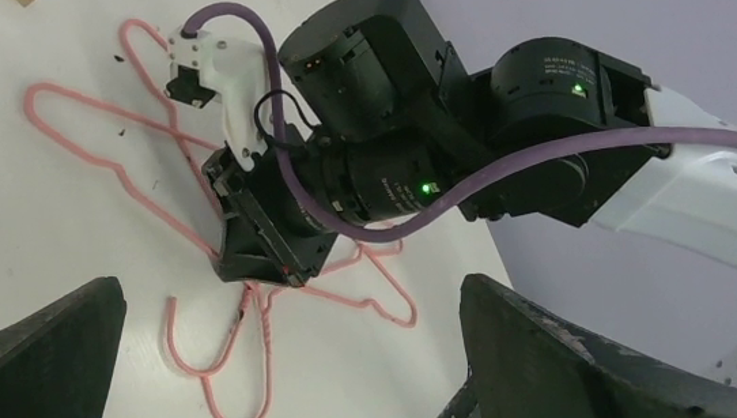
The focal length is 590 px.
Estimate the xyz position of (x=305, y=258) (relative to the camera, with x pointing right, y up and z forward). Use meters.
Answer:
(-0.041, -0.031, 0.368)

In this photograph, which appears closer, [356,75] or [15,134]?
[356,75]

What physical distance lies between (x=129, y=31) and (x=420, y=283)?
39.5 centimetres

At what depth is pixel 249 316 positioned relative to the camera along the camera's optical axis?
0.448m

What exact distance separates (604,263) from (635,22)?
1.010 feet

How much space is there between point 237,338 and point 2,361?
360mm

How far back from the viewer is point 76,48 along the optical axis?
394 mm

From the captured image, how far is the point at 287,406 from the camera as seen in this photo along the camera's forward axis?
0.451 m

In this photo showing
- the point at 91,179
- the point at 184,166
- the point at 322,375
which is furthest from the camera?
the point at 322,375

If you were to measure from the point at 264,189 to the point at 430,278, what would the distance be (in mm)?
368

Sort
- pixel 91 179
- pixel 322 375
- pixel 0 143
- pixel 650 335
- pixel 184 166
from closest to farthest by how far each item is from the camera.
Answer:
pixel 0 143 → pixel 91 179 → pixel 184 166 → pixel 322 375 → pixel 650 335

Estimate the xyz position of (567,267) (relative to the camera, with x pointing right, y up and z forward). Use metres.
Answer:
(0.273, -0.081, 0.853)

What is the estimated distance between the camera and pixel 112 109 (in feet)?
1.316

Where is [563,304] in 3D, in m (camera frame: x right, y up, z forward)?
(0.273, -0.135, 0.872)

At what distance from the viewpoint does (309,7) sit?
25.72 inches

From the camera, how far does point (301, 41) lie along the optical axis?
0.280m

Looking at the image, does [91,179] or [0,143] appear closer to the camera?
[0,143]

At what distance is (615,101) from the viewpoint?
0.977 ft

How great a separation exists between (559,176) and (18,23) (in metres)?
0.346

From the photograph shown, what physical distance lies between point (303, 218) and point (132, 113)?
0.544 feet

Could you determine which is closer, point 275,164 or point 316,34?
point 316,34

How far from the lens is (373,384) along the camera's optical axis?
541 mm

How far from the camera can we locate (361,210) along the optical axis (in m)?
0.333
